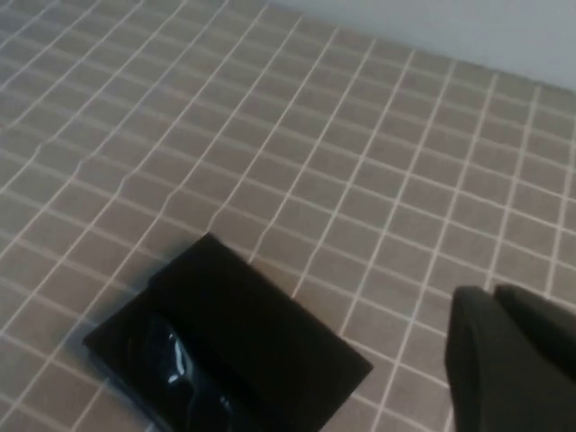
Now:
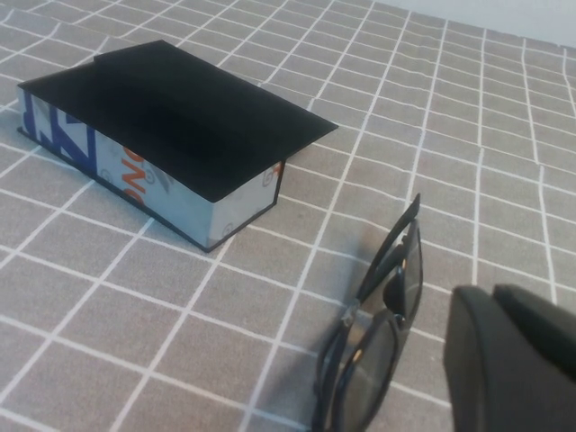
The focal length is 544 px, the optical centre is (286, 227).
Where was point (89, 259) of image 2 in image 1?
out of view
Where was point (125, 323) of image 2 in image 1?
out of view
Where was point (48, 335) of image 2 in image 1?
out of view
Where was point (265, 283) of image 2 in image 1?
out of view
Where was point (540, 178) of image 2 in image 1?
out of view
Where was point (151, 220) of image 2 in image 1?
out of view
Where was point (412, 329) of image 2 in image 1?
out of view
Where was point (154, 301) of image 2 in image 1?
out of view
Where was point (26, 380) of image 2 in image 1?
out of view
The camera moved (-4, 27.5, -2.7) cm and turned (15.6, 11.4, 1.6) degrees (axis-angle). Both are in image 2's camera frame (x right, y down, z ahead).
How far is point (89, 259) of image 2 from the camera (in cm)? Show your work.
In image 1: out of view, so can't triangulate
Estimated depth ≈ 31.6 cm
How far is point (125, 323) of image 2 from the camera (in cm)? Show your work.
In image 1: out of view, so can't triangulate
Estimated depth ≈ 28.6 cm
